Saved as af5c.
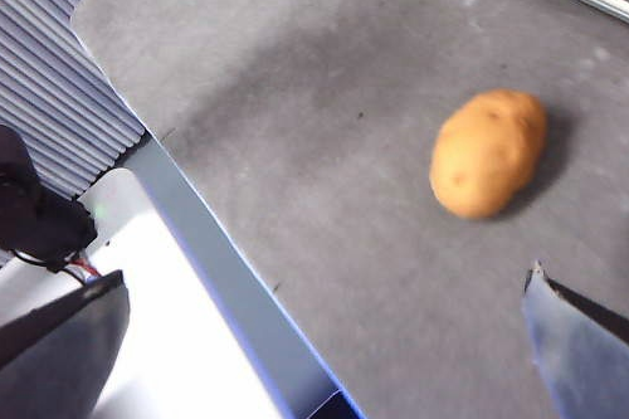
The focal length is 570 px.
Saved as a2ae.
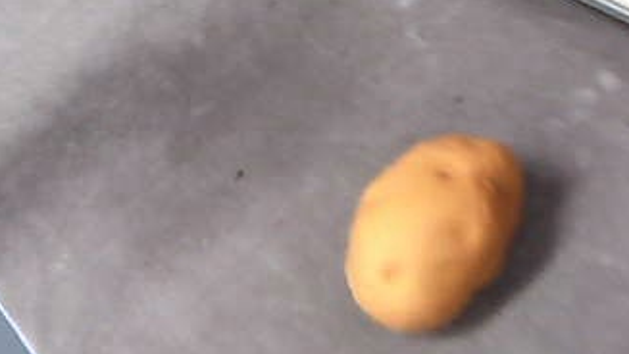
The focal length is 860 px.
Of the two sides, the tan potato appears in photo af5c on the right.
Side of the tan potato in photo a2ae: right.
